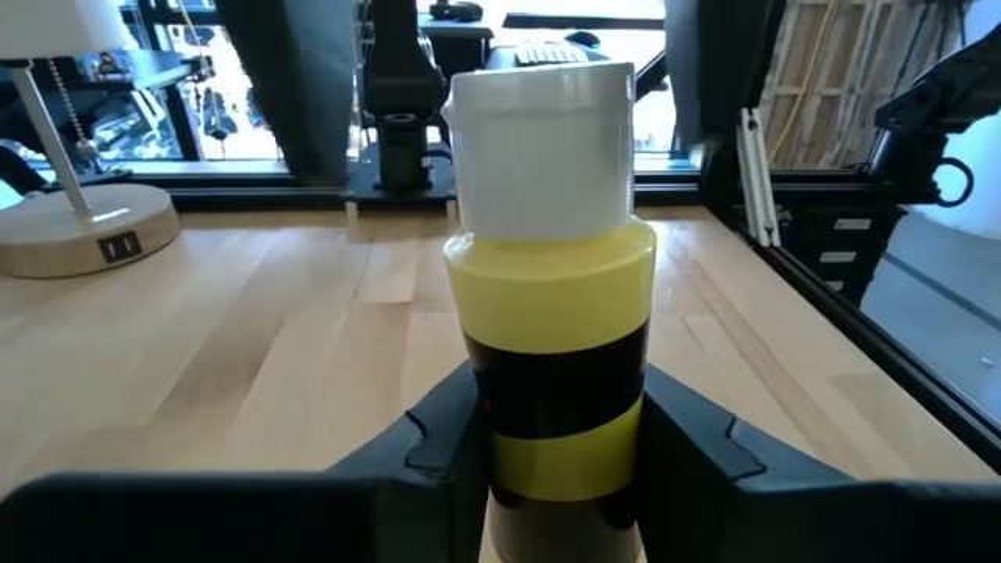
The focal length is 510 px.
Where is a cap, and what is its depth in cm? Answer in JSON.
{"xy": [540, 118], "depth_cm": 6.1}
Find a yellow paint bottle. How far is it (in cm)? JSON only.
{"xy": [551, 255], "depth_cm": 6.7}
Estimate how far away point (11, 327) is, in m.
0.36
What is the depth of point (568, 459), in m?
0.08
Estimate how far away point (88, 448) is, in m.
0.27
